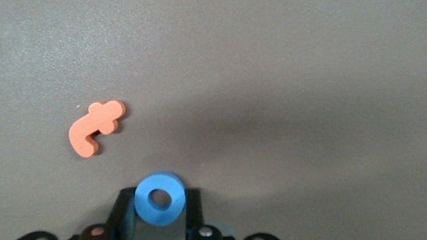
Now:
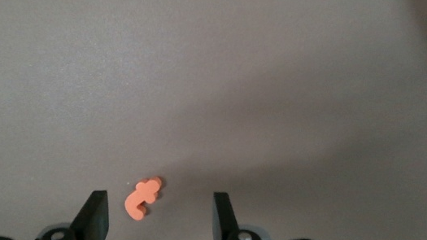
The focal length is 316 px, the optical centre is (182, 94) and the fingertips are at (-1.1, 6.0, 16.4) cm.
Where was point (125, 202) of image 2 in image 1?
[70, 130]
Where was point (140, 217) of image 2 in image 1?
[88, 154]
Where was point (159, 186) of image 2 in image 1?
[122, 113]
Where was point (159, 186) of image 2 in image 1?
[121, 112]
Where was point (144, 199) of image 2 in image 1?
[99, 128]
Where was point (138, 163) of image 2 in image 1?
[96, 79]
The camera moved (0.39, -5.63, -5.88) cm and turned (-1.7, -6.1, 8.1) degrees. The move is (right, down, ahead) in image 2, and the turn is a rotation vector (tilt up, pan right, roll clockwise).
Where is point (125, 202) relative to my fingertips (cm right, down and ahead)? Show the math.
Same point in image 1: (70, 130)
Lens distortion: small
Corrected for the turn = (70, 130) rotated by (1.7, 6.1, -8.1) degrees = (112, 132)
Parallax in y = 132 - 202 = -70 px
Pixels from centre = 132 - 94 = 38 px
Depth = (focal length * move down - pixels from centre * move ahead) / parallax = (316 * (-5.63) - 38 * (-5.88)) / (-70) = (-1779.08 - (-223.44)) / (-70) = -1555.64 / (-70) = 22.2 cm
Right of the camera = (x - centre x) * depth / focal length = (125 - 182) * 22.2 / 316 = -4.0 cm
Down from the camera = (y - centre y) * depth / focal length = (202 - 94) * 22.2 / 316 = 7.6 cm
From the fingertips = (right, down, depth) - fingertips = (-4.0, 7.6, 22.2) - (-1.1, 6.0, 16.4) = (-2.9, 1.6, 5.8) cm
Between the fingers? no
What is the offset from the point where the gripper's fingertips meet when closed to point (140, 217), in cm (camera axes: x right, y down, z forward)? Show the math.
Same point in image 1: (88, 154)
Lens distortion: small
Corrected for the turn = (88, 154) rotated by (1.7, 6.1, -8.1) degrees = (132, 153)
Parallax in y = 153 - 217 = -64 px
Pixels from centre = 153 - 94 = 59 px
Depth = (focal length * move down - pixels from centre * move ahead) / parallax = (316 * (-5.63) - 59 * (-5.88)) / (-64) = (-1779.08 - (-346.92)) / (-64) = -1432.16 / (-64) = 22.4 cm
Right of the camera = (x - centre x) * depth / focal length = (140 - 182) * 22.4 / 316 = -3.0 cm
Down from the camera = (y - centre y) * depth / focal length = (217 - 94) * 22.4 / 316 = 8.7 cm
From the fingertips = (right, down, depth) - fingertips = (-3.0, 8.7, 22.4) - (-1.1, 6.0, 16.4) = (-1.9, 2.7, 6.0) cm
Between the fingers? no
